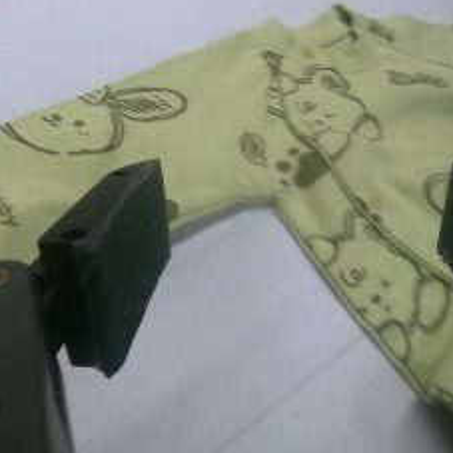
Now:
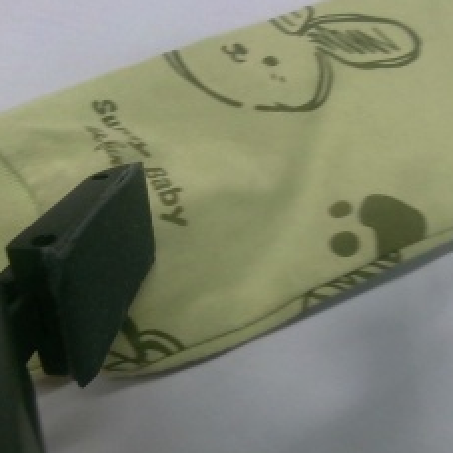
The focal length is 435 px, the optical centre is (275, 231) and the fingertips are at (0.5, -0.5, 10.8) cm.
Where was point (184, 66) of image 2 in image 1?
[15, 132]
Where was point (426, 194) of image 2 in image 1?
[182, 192]
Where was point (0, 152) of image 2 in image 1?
out of view
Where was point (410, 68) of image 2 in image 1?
[178, 118]
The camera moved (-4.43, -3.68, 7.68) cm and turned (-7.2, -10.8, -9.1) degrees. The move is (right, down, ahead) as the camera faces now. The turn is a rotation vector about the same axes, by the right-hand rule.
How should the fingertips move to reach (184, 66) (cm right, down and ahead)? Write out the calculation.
Same point in image 1: (15, 132)
Lens distortion: small
Corrected for the turn = (15, 132) rotated by (7.2, 10.8, 9.1) degrees = (129, 51)
Parallax in x = 129 − 184 = -55 px
Pixels from centre = 129 − 275 = -146 px
Depth = (focal length × move right − pixels from centre × move ahead) / parallax = (435 × (-4.43) − (-146) × 7.68) / (-55) = (-1927.05 − (-1121.28)) / (-55) = -805.77 / (-55) = 14.7 cm
Right of the camera = (x − centre x) × depth / focal length = (184 − 275) × 14.7 / 435 = -3.1 cm
Down from the camera = (y − centre y) × depth / focal length = (66 − 231) × 14.7 / 435 = -5.6 cm
From the fingertips = (right, down, depth) − fingertips = (-3.1, -5.6, 14.7) − (0.5, -0.5, 10.8) = (-3.6, -5.1, 3.9) cm
Between the fingers? no
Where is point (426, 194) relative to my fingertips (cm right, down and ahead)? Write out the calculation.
Same point in image 1: (182, 192)
Lens distortion: small
Corrected for the turn = (182, 192) rotated by (7.2, 10.8, 9.1) degrees = (276, 130)
Parallax in x = 276 − 426 = -150 px
Pixels from centre = 276 − 275 = 1 px
Depth = (focal length × move right − pixels from centre × move ahead) / parallax = (435 × (-4.43) − 1 × 7.68) / (-150) = (-1927.05 − 7.68) / (-150) = -1934.73 / (-150) = 12.9 cm
Right of the camera = (x − centre x) × depth / focal length = (426 − 275) × 12.9 / 435 = 4.5 cm
Down from the camera = (y − centre y) × depth / focal length = (194 − 231) × 12.9 / 435 = -1.1 cm
From the fingertips = (right, down, depth) − fingertips = (4.5, -1.1, 12.9) − (0.5, -0.5, 10.8) = (4.0, -0.6, 2.1) cm
Between the fingers? no
